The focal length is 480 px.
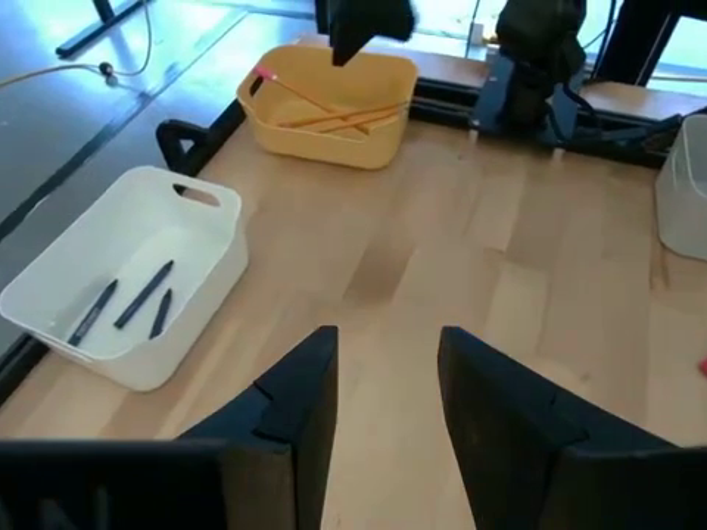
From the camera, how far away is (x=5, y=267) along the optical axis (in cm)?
158.0

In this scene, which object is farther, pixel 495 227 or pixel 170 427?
pixel 495 227

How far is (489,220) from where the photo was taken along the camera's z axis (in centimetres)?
53.6

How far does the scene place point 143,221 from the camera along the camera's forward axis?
51.2cm

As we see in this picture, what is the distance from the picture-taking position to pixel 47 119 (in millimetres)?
2078

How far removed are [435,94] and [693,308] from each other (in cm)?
40.9

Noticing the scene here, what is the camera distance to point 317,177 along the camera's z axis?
0.587m

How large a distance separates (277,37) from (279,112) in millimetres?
2092

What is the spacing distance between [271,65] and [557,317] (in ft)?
1.556

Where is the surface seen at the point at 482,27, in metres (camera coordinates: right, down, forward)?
(0.618, -1.143, 2.300)

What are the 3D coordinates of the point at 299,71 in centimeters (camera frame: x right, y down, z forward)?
(-7.4, -26.5, 65.2)

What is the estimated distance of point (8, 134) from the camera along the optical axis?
2019 millimetres

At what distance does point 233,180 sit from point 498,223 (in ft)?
1.051

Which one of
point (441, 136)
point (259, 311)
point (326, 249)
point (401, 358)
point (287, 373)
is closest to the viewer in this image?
point (287, 373)

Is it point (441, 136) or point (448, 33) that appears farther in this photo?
point (448, 33)

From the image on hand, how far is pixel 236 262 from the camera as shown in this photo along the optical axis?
0.477m

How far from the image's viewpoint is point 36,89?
2230 millimetres

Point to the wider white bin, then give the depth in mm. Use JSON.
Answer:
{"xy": [121, 287], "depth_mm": 487}
